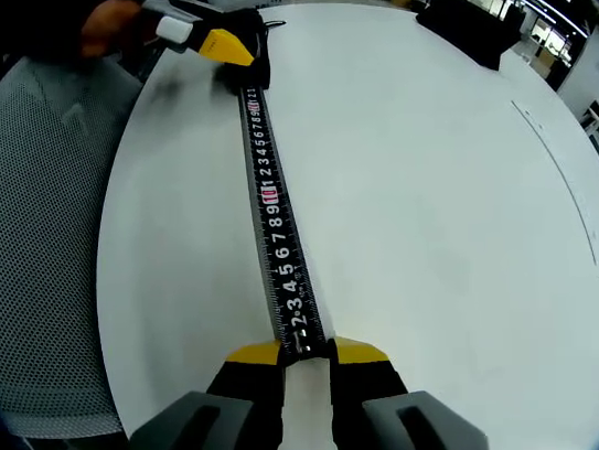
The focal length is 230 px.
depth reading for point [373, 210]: 0.16 m
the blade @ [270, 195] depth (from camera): 0.15 m
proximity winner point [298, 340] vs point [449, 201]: point [298, 340]
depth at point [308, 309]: 0.12 m
